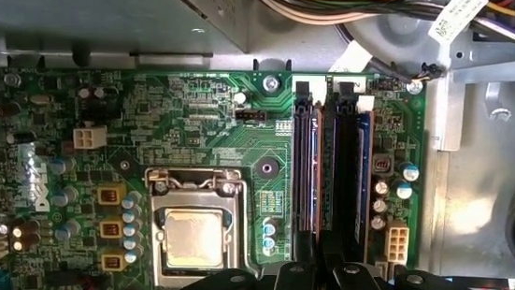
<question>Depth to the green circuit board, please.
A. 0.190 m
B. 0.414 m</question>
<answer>A</answer>
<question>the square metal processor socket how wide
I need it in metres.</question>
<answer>0.030 m</answer>
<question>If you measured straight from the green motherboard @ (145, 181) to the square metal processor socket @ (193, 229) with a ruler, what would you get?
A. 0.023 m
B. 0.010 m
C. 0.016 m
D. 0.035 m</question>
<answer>D</answer>
